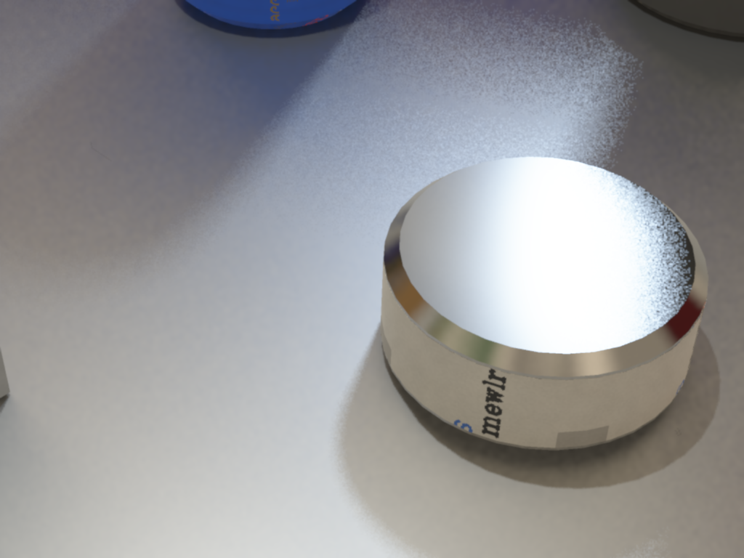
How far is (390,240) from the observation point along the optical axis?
1.219 feet

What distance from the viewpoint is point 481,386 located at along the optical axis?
0.347 metres

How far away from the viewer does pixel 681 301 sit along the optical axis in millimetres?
353

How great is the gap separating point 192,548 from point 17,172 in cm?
15.8

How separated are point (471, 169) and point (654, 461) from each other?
0.308 feet

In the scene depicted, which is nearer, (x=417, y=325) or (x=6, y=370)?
(x=417, y=325)

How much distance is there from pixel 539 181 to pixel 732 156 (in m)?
0.099

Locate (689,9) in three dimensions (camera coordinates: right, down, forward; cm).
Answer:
(11.3, -9.6, 50.3)

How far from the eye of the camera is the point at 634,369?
1.125 feet

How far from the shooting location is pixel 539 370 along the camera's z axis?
1.111ft

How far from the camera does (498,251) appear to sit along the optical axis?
14.38 inches

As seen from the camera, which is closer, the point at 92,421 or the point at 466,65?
the point at 92,421

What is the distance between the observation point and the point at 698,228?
428 mm

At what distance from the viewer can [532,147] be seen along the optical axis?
456mm

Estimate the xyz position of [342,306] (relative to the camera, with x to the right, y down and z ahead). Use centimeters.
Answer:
(-0.8, 0.8, 39.9)

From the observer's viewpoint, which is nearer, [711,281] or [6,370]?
[6,370]

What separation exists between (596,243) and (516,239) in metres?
0.021
